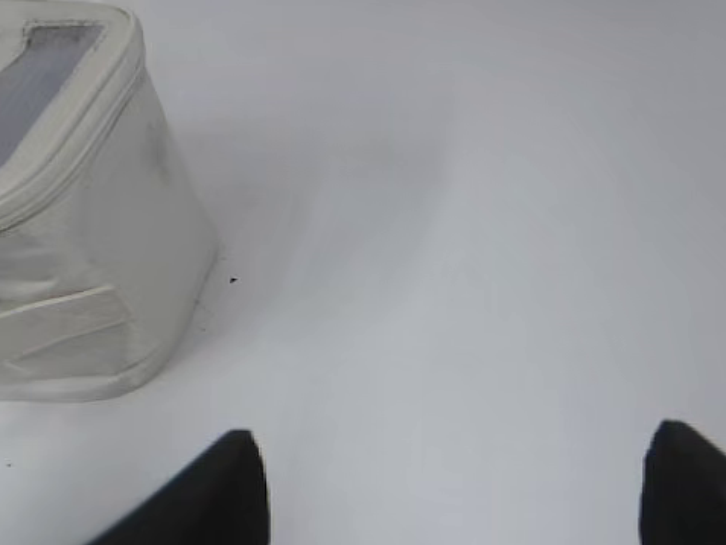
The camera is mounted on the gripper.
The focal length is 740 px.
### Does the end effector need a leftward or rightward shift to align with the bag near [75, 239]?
It's left for the bag near [75, 239].

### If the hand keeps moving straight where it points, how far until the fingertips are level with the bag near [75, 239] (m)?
Approx. 0.22 m.

